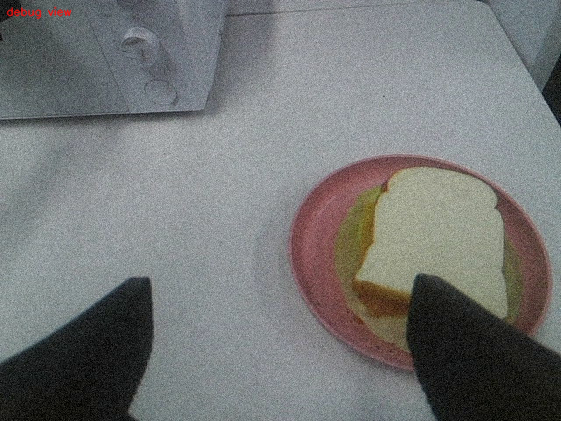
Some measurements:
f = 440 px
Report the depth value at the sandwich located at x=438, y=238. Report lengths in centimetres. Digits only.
34.8
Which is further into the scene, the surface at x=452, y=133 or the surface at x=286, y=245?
surface at x=452, y=133
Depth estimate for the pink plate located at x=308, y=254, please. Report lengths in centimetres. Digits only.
39.9
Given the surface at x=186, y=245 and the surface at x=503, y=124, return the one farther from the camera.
surface at x=503, y=124
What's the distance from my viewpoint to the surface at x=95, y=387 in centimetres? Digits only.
8.5
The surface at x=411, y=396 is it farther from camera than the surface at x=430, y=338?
yes
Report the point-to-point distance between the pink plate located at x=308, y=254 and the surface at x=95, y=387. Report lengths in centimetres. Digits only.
32.0
